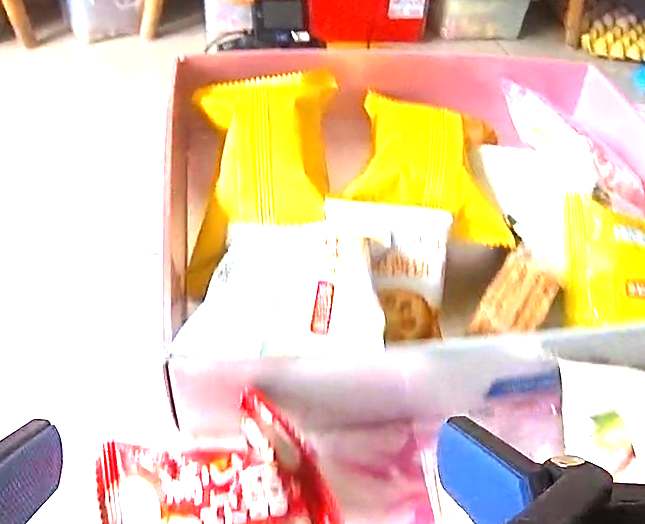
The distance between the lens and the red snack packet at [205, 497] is 0.178 meters.
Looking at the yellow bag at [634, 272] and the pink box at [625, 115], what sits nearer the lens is the yellow bag.
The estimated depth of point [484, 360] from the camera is 0.204 meters.
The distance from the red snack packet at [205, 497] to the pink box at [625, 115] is 0.303 meters.
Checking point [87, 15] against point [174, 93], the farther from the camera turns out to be point [87, 15].
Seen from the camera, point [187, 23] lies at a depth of 1.125 meters.
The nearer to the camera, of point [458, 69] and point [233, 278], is point [233, 278].
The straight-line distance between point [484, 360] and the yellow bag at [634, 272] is 0.080 meters.
